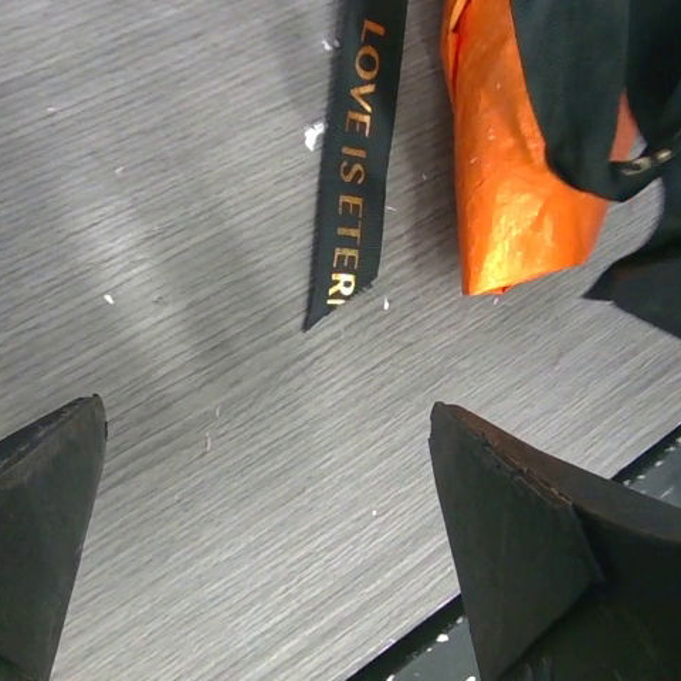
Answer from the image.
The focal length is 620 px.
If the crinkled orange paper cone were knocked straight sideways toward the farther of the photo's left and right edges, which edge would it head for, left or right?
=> left
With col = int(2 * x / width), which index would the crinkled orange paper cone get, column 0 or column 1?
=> column 1
